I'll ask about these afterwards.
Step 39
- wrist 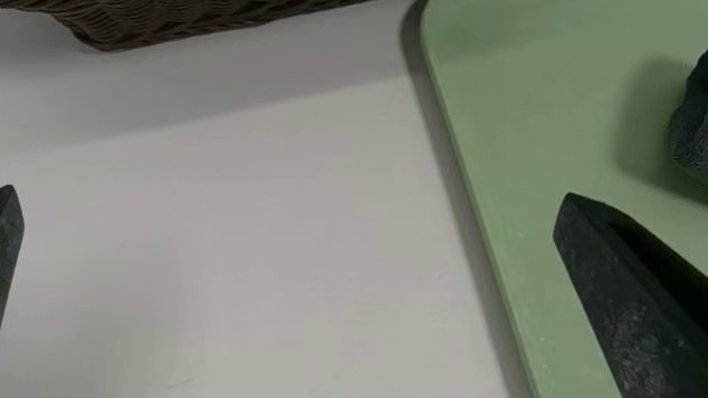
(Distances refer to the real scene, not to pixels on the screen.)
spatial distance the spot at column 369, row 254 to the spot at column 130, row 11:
157 mm
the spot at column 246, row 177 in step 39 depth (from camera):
349 mm
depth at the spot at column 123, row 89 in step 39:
363 mm
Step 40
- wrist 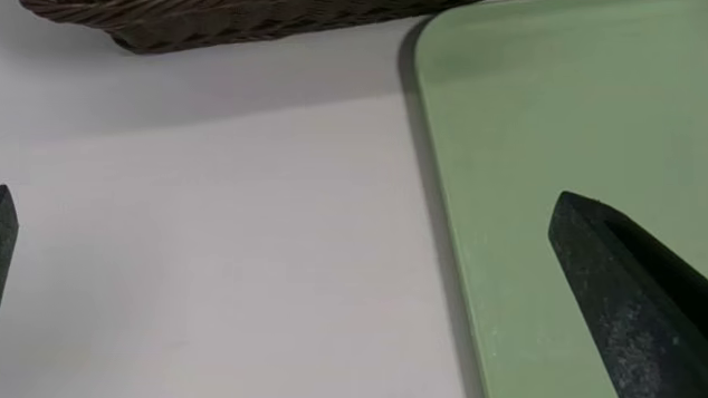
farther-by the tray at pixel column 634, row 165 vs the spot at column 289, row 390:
58 mm
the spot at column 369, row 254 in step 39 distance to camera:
339 mm
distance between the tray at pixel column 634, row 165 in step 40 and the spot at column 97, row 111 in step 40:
302 mm
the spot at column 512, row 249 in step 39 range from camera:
344 mm
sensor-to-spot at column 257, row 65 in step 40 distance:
429 mm
